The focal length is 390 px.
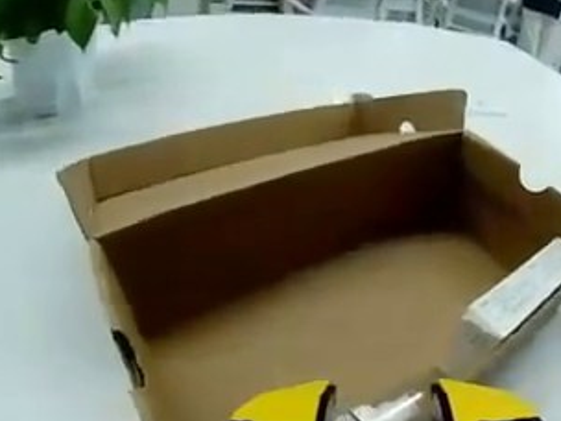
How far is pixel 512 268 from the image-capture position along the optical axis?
283 millimetres

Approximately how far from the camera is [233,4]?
2785mm

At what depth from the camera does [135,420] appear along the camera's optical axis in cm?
20.2

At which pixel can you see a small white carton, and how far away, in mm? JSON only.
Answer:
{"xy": [521, 300], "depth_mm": 188}

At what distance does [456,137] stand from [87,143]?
41.7 centimetres

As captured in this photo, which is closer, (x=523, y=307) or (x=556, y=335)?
(x=523, y=307)

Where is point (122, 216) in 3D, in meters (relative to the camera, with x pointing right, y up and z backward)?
(-0.100, -0.004, -0.230)

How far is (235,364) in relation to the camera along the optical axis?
0.764ft

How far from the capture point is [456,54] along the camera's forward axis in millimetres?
810

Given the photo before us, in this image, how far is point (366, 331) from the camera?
25.0 centimetres

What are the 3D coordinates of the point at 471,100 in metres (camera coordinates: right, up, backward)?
(0.312, 0.189, -0.578)

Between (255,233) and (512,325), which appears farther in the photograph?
(255,233)

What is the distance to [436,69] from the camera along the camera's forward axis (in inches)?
27.41

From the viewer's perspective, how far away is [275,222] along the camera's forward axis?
0.256m

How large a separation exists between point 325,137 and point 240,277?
21.2 cm

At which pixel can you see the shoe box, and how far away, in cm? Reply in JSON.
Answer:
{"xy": [318, 274], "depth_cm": 29.0}

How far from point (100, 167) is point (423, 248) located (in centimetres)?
29.1

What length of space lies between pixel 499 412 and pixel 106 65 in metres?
0.780
